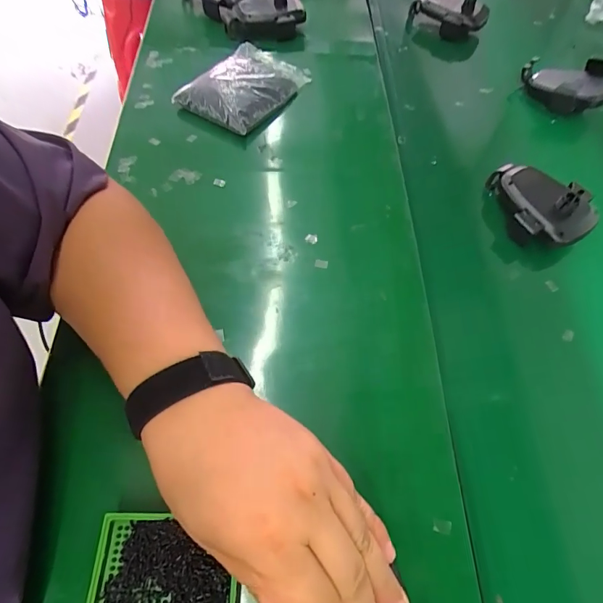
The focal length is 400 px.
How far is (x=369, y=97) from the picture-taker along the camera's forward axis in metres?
0.55

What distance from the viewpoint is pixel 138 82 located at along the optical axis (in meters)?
0.51

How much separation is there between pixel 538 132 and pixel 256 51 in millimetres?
411

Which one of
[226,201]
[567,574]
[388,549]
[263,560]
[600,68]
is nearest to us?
[263,560]

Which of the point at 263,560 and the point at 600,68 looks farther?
the point at 600,68

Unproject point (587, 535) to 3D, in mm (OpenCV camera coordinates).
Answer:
(336, 276, 476)

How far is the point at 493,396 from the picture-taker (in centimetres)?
51.4

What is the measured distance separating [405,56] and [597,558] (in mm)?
727

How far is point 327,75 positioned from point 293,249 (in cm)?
31.2

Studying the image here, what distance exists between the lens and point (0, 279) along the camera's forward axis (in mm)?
243

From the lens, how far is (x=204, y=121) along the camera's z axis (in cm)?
49.4

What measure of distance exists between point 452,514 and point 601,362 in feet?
0.96

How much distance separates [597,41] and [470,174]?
47.4 centimetres

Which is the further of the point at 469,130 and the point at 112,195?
the point at 469,130

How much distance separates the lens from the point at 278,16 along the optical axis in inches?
21.83

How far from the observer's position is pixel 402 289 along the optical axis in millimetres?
391

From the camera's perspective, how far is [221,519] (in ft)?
0.61

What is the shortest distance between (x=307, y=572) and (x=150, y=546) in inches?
5.35

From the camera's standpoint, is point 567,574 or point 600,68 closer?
point 567,574

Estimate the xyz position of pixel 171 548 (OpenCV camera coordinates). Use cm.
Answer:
(-8.4, 16.0, 26.3)

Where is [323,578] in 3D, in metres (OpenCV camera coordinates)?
(0.010, 0.127, 0.185)

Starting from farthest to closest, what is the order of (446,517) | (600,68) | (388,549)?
1. (600,68)
2. (446,517)
3. (388,549)

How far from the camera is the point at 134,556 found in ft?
0.87
